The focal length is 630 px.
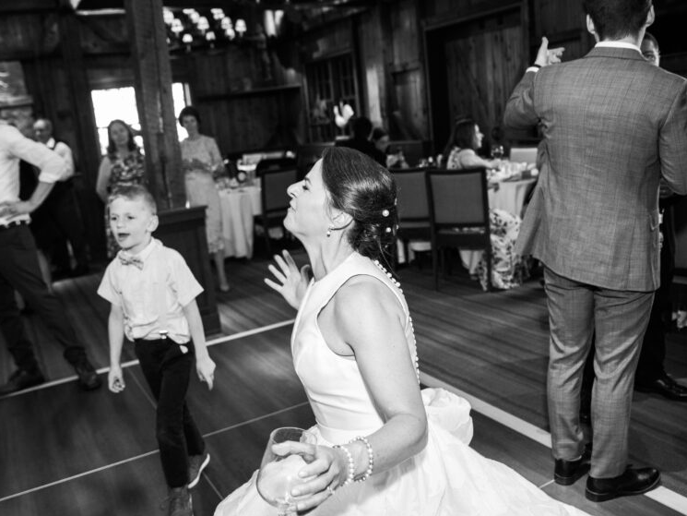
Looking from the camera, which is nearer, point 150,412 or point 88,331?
point 150,412

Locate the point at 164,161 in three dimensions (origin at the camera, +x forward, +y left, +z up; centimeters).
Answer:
(449, 130, 70)

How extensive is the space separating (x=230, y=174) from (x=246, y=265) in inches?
63.5

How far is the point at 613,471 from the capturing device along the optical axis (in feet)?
7.52

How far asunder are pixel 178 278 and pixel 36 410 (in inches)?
74.6

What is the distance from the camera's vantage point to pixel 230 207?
271 inches

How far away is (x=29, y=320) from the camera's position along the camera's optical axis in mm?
5528

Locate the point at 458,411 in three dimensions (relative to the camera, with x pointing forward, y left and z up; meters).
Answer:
(1.91, -0.35, -0.46)

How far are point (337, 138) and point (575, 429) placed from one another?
1050 centimetres

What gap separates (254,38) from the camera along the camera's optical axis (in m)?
13.3

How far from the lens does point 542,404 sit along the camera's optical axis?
123 inches

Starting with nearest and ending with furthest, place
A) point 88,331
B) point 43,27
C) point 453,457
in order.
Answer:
point 453,457
point 88,331
point 43,27

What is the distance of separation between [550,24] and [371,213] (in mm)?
7366

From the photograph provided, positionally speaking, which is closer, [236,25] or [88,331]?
[88,331]

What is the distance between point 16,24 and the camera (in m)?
10.1

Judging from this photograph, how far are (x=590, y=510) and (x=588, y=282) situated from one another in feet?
2.75

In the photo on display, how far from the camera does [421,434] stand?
1.17 m

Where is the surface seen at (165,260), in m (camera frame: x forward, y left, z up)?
(2.37, 0.68, -0.01)

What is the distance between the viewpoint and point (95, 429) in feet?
10.8

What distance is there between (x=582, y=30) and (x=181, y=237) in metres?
5.40

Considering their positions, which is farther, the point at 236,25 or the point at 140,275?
the point at 236,25

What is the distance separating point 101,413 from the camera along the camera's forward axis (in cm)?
349

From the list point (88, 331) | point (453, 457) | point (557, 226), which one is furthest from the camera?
point (88, 331)
